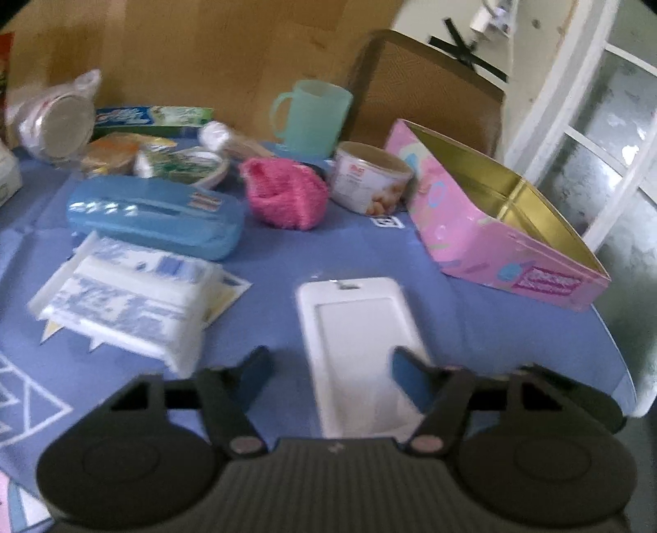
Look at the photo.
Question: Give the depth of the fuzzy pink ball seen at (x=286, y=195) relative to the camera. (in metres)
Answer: 0.221 m

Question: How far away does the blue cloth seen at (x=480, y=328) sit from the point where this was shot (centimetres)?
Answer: 23.2 cm

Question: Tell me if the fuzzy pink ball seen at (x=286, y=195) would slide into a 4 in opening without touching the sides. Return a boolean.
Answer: true

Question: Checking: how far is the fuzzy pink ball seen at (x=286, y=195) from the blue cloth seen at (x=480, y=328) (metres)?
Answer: 0.188 m

